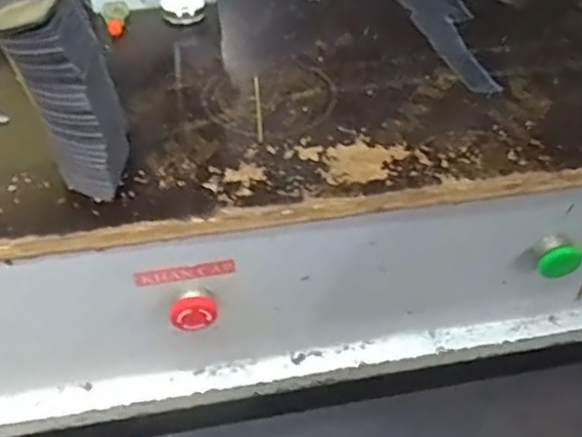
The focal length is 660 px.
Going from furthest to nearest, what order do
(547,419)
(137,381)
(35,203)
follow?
(547,419) > (137,381) > (35,203)

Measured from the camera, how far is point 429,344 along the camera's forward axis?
2.178ft

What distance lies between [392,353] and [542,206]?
0.697 ft

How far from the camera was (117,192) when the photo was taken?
0.514 metres

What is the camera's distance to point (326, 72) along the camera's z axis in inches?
24.85

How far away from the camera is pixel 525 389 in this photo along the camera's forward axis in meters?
0.734

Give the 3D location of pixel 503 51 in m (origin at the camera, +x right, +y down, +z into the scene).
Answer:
(0.207, -0.162, 0.639)

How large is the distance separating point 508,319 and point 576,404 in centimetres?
13.9

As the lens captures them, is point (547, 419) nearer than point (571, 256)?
No

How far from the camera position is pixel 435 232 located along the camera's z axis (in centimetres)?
55.2

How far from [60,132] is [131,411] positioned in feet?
0.975

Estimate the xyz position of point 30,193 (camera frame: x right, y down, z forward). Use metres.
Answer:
(-0.202, -0.019, 0.513)

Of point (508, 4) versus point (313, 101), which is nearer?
point (313, 101)

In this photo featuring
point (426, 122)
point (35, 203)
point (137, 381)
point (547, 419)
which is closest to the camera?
point (35, 203)

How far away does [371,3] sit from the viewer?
2.311ft

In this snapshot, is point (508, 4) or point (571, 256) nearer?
point (571, 256)

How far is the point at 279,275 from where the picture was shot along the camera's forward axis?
1.842ft

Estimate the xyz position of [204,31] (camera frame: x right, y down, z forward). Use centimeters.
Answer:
(-9.4, -20.3, 71.1)

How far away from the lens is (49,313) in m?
0.597

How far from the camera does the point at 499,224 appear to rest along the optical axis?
56.0cm

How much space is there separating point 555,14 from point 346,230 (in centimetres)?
39.4

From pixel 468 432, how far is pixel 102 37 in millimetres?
571

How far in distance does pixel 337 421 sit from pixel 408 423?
0.077 m
